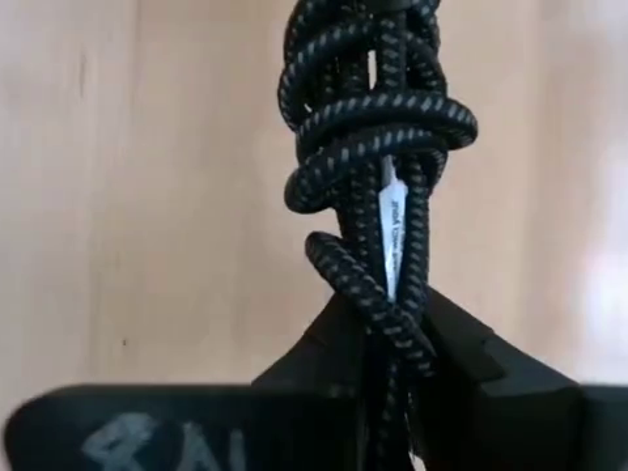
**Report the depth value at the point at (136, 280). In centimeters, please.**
Somewhere near 14.0 cm.

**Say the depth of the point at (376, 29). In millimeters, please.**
Maybe 82 mm.

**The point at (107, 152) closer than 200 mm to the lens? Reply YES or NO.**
YES

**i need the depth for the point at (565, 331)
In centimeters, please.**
The camera is 20.0 cm from the point at (565, 331).

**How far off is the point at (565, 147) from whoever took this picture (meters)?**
About 0.202 m.

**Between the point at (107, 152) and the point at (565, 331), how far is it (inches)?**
Straight line: 8.3 in.

